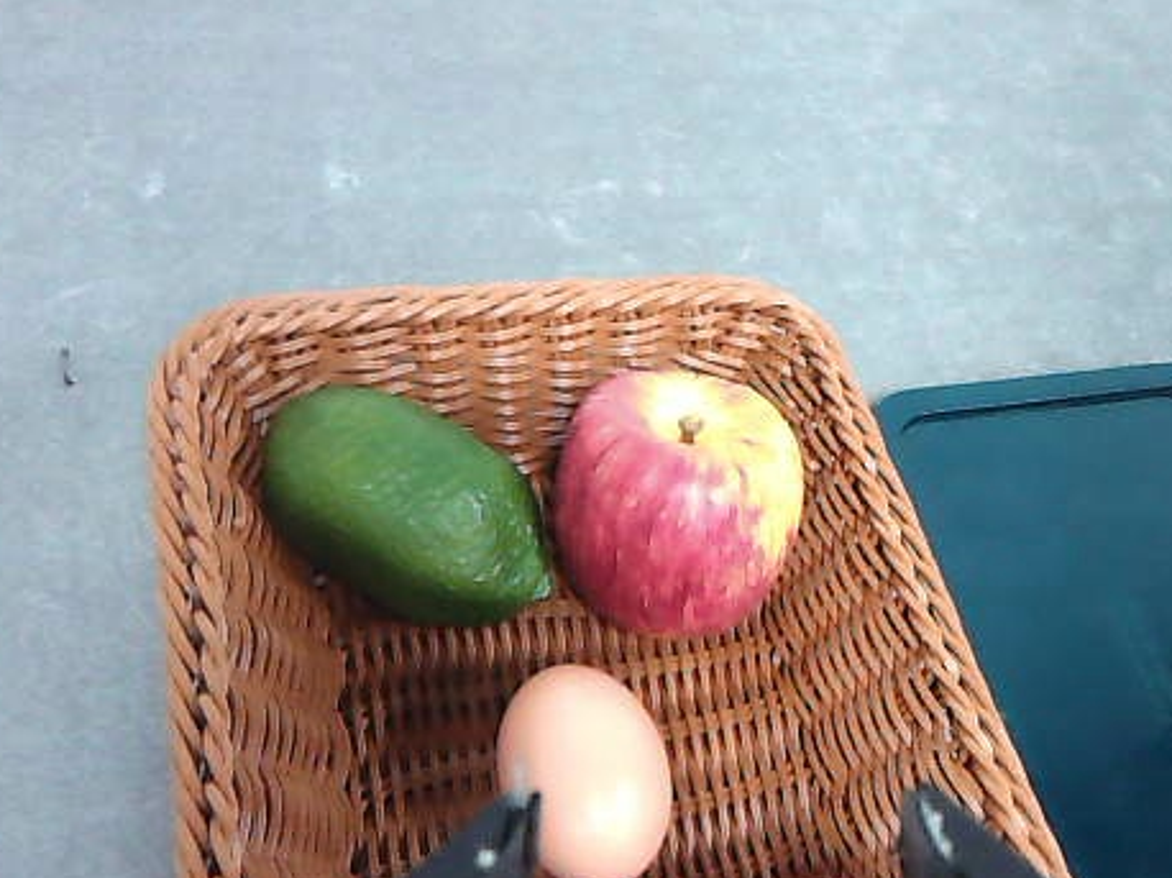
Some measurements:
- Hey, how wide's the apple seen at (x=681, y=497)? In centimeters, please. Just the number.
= 6.8
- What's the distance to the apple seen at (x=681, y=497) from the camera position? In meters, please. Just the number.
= 0.301
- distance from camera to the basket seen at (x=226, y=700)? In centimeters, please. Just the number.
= 26.5
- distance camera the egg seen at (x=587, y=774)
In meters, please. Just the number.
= 0.287
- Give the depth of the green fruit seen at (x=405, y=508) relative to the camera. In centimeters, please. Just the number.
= 30.3
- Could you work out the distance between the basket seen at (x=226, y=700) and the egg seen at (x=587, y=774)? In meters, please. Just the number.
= 0.085
